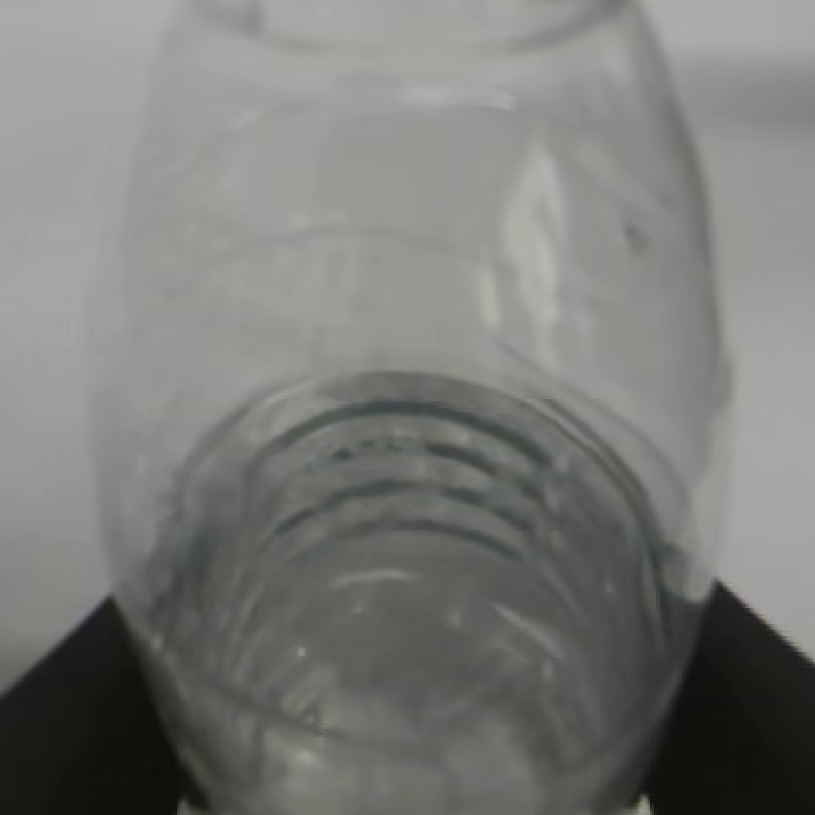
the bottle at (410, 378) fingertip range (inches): 4.7
